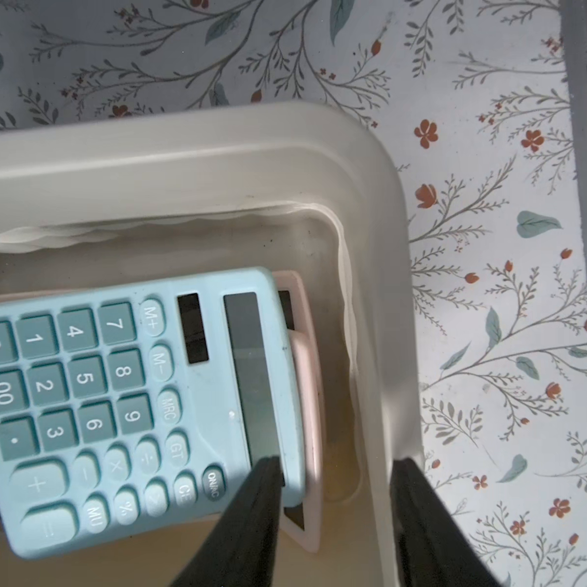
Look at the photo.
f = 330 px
How far are the fingers' ends from the pink calculator seen at column 313, row 386 in meters? Roughly is fine. Return JSON. -> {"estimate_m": 0.08}
